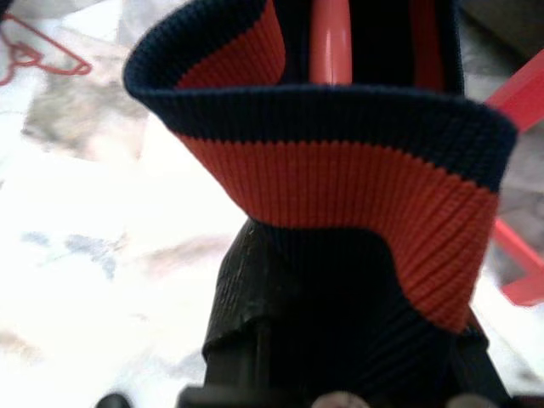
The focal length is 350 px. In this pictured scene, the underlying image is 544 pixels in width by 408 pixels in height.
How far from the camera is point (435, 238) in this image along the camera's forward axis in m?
0.061

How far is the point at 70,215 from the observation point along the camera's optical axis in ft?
2.395

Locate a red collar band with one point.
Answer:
(341, 195)

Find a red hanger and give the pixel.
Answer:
(331, 38)

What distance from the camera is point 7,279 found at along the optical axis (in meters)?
0.686

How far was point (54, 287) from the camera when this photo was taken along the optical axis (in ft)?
2.227

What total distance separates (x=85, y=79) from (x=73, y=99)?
0.062m

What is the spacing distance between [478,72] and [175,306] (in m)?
0.923

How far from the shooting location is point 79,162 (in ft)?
2.537

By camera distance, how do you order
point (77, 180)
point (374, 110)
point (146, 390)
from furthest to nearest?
1. point (77, 180)
2. point (146, 390)
3. point (374, 110)

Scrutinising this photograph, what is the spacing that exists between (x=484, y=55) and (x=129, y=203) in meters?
0.931

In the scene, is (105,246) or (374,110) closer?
(374,110)

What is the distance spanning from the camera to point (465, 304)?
6.5 centimetres

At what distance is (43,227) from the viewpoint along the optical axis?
0.722 metres

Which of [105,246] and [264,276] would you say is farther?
[105,246]

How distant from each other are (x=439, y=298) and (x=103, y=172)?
0.813 metres

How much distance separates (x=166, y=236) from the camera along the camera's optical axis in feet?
2.334

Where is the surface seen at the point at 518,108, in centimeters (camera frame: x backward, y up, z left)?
(-47.1, 12.5, -33.9)

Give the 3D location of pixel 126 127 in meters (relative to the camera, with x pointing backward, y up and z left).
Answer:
(-0.802, 0.168, 0.342)
